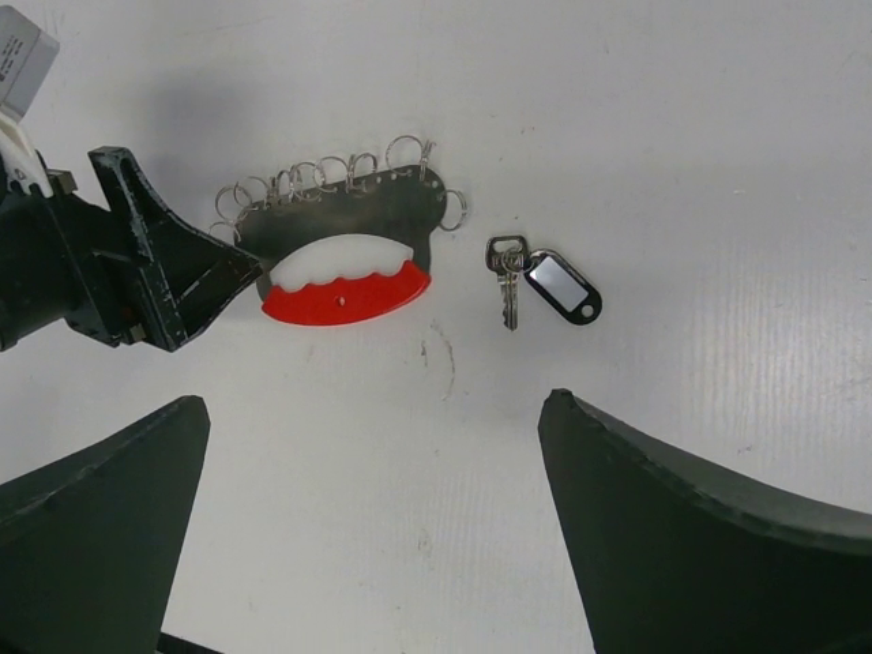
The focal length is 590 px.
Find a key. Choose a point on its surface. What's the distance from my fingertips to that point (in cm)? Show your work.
Where the fingertips would meet: pixel (372, 402), depth ≈ 14.9 cm
Key: pixel (506, 252), depth ≈ 32.8 cm
Forward = object depth − fingertip depth = 32.8 − 14.9 = 17.9 cm
Right of the fingertips ≈ 7.3 cm
Down from the fingertips ≈ -6.2 cm
Distance = √(forward² + right² + down²) = √(17.9² + 7.3² + (-6.2)²) = 20.3 cm
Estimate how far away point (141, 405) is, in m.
0.448
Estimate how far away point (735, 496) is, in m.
0.082
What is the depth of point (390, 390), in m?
0.362
